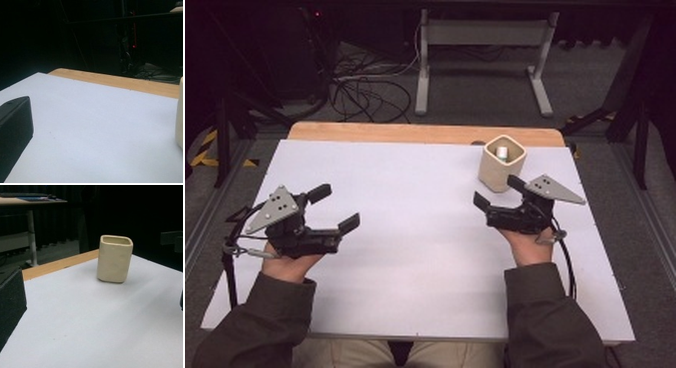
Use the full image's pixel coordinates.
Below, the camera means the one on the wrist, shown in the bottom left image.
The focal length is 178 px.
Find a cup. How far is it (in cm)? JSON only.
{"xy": [114, 259], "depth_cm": 44.0}
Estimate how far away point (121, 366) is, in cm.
26.4
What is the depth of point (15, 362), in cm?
25.6
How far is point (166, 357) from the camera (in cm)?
28.3
